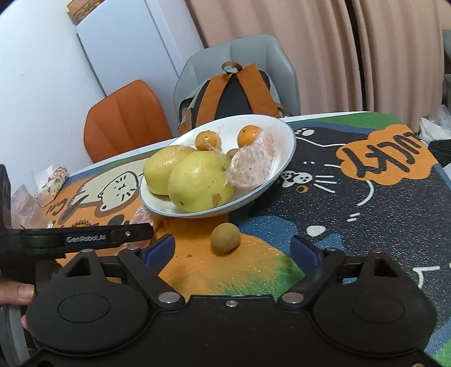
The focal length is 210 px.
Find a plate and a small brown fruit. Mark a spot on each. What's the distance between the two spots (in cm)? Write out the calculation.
Plate: pixel (287, 147), depth ≈ 22.8 cm
Small brown fruit: pixel (225, 238), depth ≈ 18.1 cm
Gap in the image plane ≈ 11.3 cm
Depth gap = 22.8 - 18.1 = 4.7 cm
Total distance = sqrt(gap in the image plane^2 + depth gap^2) = sqrt(11.3^2 + 4.7^2) = 12.2 cm
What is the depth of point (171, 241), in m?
0.127
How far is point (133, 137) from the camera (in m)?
1.018
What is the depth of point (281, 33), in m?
1.035
